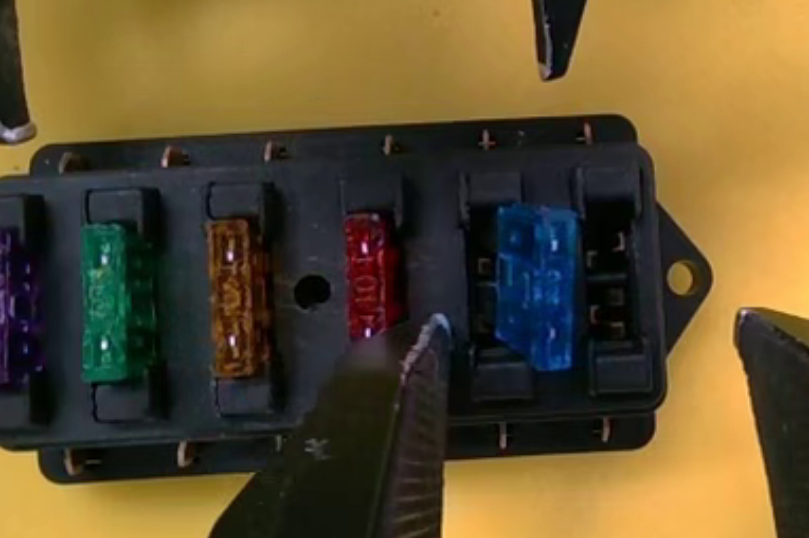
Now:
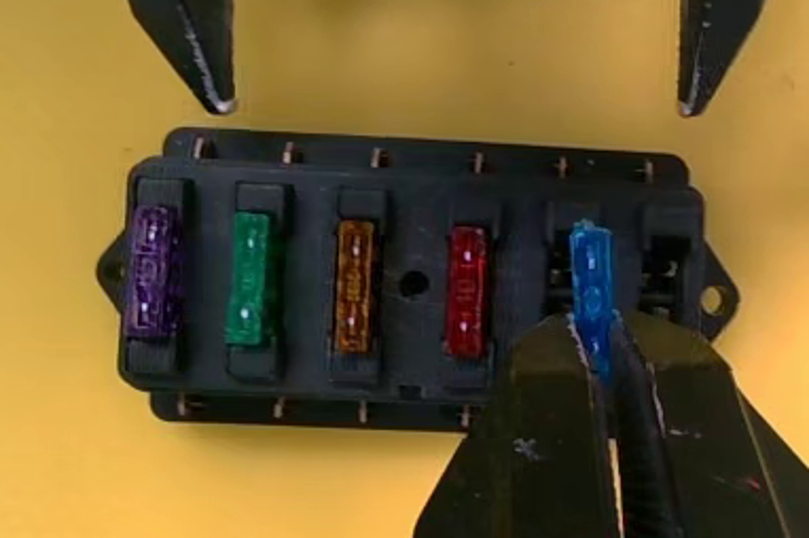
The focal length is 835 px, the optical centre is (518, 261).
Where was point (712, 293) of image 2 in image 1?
[680, 270]
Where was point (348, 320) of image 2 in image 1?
[228, 340]
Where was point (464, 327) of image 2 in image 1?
[368, 333]
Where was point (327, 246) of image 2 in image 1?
[202, 257]
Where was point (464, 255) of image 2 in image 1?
[361, 247]
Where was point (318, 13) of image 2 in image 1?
[191, 5]
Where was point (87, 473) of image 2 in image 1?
out of view
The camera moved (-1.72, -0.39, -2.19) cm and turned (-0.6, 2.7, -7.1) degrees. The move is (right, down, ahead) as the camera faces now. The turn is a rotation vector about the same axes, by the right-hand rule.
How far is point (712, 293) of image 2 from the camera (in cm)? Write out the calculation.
Same point in image 1: (680, 270)
Lens distortion: small
With the camera's turn undone = (680, 270) rotated by (0.6, -2.7, 7.1) degrees = (638, 279)
Disparity in x = 638 - 712 = -74 px
Pixels from centre = 638 - 518 = 120 px
Depth = (focal length * move right - pixels from centre * move ahead) / disparity = (835 * (-1.72) - 120 * (-2.19)) / (-74) = (-1436.2 - (-262.8)) / (-74) = -1173.4 / (-74) = 15.9 cm
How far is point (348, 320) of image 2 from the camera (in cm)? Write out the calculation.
Same point in image 1: (228, 340)
Lens distortion: small
With the camera's turn undone = (228, 340) rotated by (0.6, -2.7, 7.1) degrees = (176, 293)
Disparity in x = 176 - 348 = -172 px
Pixels from centre = 176 - 518 = -342 px
Depth = (focal length * move right - pixels from centre * move ahead) / disparity = (835 * (-1.72) - (-342) * (-2.19)) / (-172) = (-1436.2 - 748.98) / (-172) = -2185.18 / (-172) = 12.7 cm
